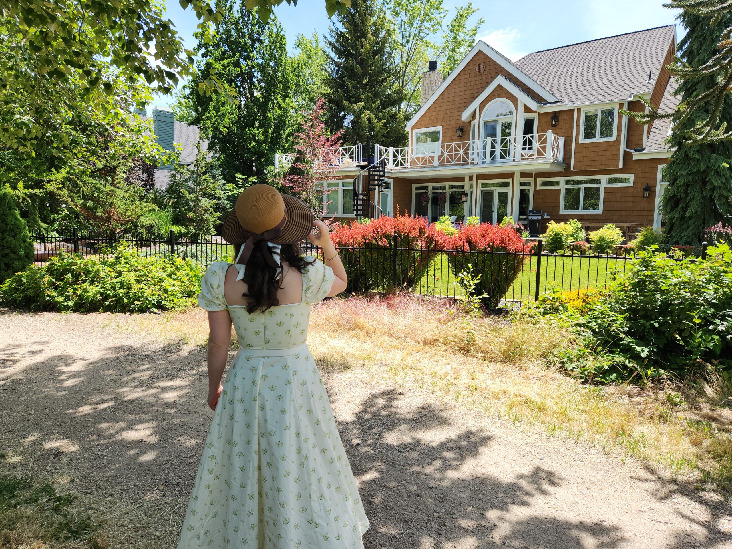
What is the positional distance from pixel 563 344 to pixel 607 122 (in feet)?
55.6

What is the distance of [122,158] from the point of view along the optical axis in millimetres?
17812

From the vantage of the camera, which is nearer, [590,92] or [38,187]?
[38,187]

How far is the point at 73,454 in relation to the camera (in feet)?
11.6

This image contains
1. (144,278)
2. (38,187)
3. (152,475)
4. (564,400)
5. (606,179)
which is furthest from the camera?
(606,179)

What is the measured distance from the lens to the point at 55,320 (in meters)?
7.68

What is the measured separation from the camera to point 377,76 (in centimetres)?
3086

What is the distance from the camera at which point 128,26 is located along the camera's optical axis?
4566mm

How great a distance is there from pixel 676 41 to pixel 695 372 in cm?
2298

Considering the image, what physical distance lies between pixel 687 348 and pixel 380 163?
19.4 meters

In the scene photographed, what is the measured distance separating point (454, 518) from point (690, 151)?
48.7ft

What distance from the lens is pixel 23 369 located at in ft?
17.9

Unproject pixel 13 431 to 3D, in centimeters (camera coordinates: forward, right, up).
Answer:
(388, -297, -133)

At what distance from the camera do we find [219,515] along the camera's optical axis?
7.29 ft

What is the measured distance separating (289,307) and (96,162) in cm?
1746

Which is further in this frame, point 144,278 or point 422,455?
point 144,278

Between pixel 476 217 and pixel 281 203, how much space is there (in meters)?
20.3

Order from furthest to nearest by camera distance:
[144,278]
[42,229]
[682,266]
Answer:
[42,229] > [144,278] > [682,266]

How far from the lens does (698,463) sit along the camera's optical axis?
3428 mm

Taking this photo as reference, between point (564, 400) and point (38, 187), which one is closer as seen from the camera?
point (564, 400)

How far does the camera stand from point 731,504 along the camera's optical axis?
9.81 ft

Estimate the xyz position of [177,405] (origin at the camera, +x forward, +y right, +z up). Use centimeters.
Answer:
(452, -185, -128)

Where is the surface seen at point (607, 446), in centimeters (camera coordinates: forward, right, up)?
(372, 194, -138)
